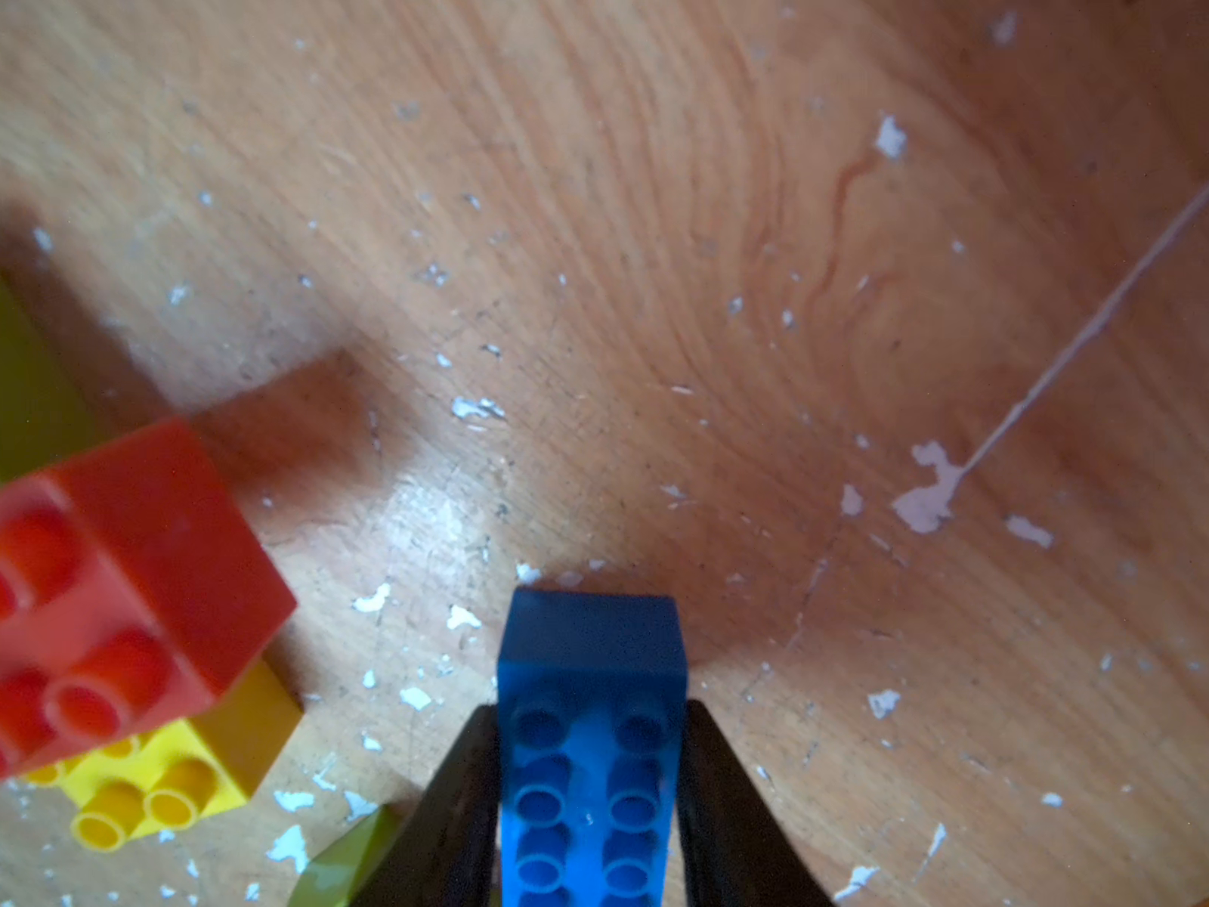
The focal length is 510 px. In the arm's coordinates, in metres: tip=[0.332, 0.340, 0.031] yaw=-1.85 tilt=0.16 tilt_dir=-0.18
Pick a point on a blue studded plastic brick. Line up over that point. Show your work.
Blue studded plastic brick: pixel (592, 659)
Spot straight below the gripper: (594, 733)
Offset right in the picture ≈ 0.000 m
Offset up in the picture ≈ 0.020 m
Picture right, in the arm's axes = (cos(yaw), sin(yaw)) = (cos(-1.85), sin(-1.85)) = (-0.276, -0.961)
Picture up, in the arm's axes = (-sin(yaw), cos(yaw)) = (0.961, -0.276)
Move = offset right × picture right + offset up × picture up = 0.000 × (-0.276, -0.961) + 0.020 × (0.961, -0.276) = (0.019, -0.006) m
Goal = tip + move = (0.332, 0.340) + (0.019, -0.006) = (0.351, 0.334) m
Distance to move = √(0.019² + (-0.006)²) = 0.01992 m
Lined up already (within 0.02 m)? 0.01992 < 0.02, so yes
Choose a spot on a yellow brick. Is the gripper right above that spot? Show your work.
Yellow brick: pixel (180, 769)
Spot straight below the gripper: (594, 733)
Offset right in the picture ≈ -0.075 m
Offset up in the picture ≈ -0.004 m
Picture right, in the arm's axes = (cos(yaw), sin(yaw)) = (cos(-1.85), sin(-1.85)) = (-0.276, -0.961)
Picture up, in the arm's axes = (-sin(yaw), cos(yaw)) = (0.961, -0.276)
Move = offset right × picture right + offset up × picture up = -0.075 × (-0.276, -0.961) + (-0.004) × (0.961, -0.276) = (0.017, 0.073) m
Goal = tip + move = (0.332, 0.340) + (0.017, 0.073) = (0.349, 0.413) m
Distance to move = √(0.017² + 0.073²) = 0.075 m
Lined up (within 0.02 m)? 0.075 ≥ 0.02, so no
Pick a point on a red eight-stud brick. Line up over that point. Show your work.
Red eight-stud brick: pixel (78, 598)
Spot straight below the gripper: (594, 733)
Offset right in the picture ≈ -0.059 m
Offset up in the picture ≈ 0.043 m
Picture right, in the arm's axes = (cos(yaw), sin(yaw)) = (cos(-1.85), sin(-1.85)) = (-0.276, -0.961)
Picture up, in the arm's axes = (-sin(yaw), cos(yaw)) = (0.961, -0.276)
Move = offset right × picture right + offset up × picture up = -0.059 × (-0.276, -0.961) + 0.043 × (0.961, -0.276) = (0.058, 0.045) m
Goal = tip + move = (0.332, 0.340) + (0.058, 0.045) = (0.390, 0.385) m
Distance to move = √(0.058² + 0.045²) = 0.073 m
Lined up already (within 0.02 m)? 0.073 ≥ 0.02, so no
